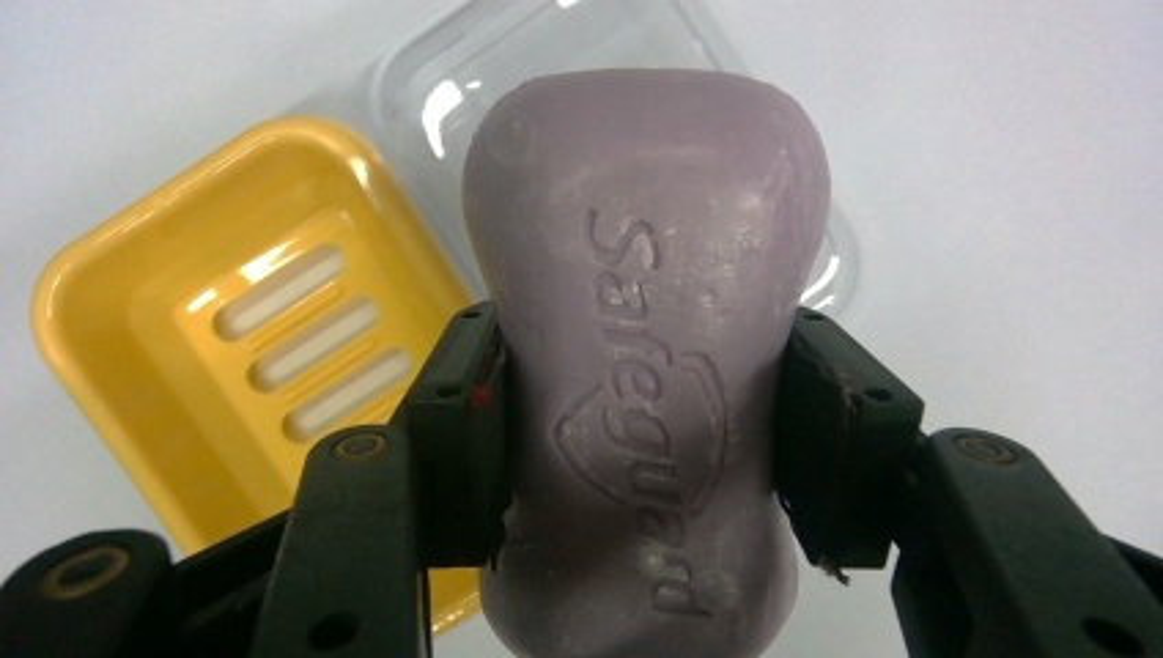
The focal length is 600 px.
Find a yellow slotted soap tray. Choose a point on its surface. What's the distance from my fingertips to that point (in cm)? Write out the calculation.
Where the fingertips would meet: at (632, 368), depth ~ 11.4 cm
Yellow slotted soap tray: at (245, 308), depth ~ 16.8 cm
Ahead = object depth - fingertip depth = 16.8 - 11.4 = 5.4 cm
Right of the fingertips ~ -10.5 cm
Down from the fingertips ~ -1.3 cm
Straight-line distance = sqrt(ahead**2 + right**2 + down**2) = sqrt(5.4**2 + (-10.5)**2 + (-1.3)**2) = 11.9 cm
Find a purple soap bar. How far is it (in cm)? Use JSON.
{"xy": [648, 171], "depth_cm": 6.7}
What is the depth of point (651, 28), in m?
0.17
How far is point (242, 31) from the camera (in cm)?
17.0
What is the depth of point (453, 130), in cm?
17.4
